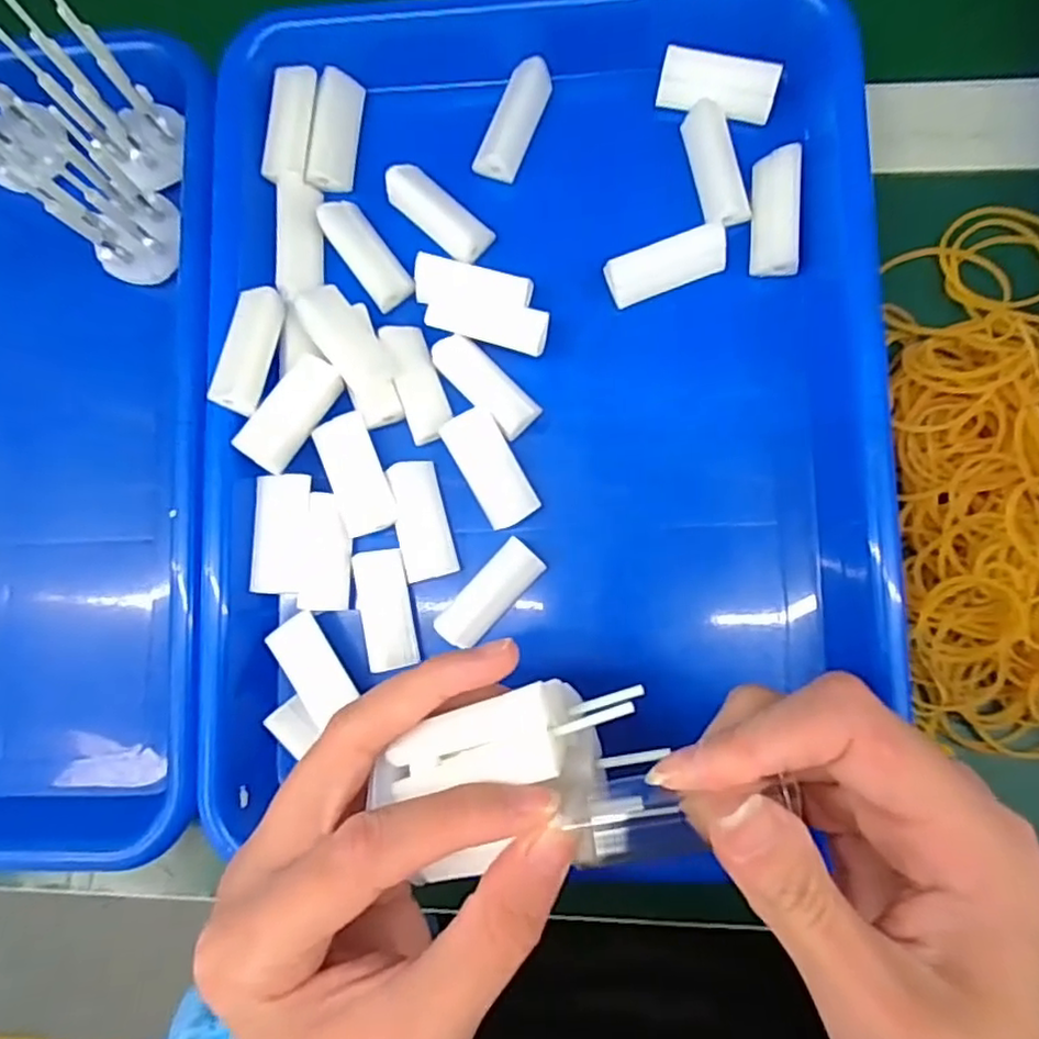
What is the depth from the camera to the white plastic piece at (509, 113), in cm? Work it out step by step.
Opposite edges: (543, 58), (489, 179)
True size across the line of sight ≈ 5.4 cm
Size in the image = √((543 − 489)² + (179 − 58)²) = 133 px
Focal length ≈ 680 px
Depth = focal length × true size ÷ size in the image = 680 × 5.4 ÷ 133 = 27.6 cm
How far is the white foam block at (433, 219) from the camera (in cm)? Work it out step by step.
Opposite edges: (386, 171), (482, 254)
True size across the line of sight ≈ 5.1 cm
Size in the image = √((482 − 386)² + (254 − 171)²) = 127 px
Depth = focal length × true size ÷ size in the image = 680 × 5.1 ÷ 127 = 27.3 cm
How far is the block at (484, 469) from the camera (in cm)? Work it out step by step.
Opposite edges: (459, 414), (521, 521)
True size across the line of sight ≈ 4.8 cm
Size in the image = √((521 − 459)² + (521 − 414)²) = 124 px
Depth = focal length × true size ÷ size in the image = 680 × 4.8 ÷ 124 = 26.3 cm
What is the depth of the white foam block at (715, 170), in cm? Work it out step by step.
Opposite edges: (698, 101), (732, 226)
True size across the line of sight ≈ 5.1 cm
Size in the image = √((732 − 698)² + (226 − 101)²) = 130 px
Depth = focal length × true size ÷ size in the image = 680 × 5.1 ÷ 130 = 26.7 cm
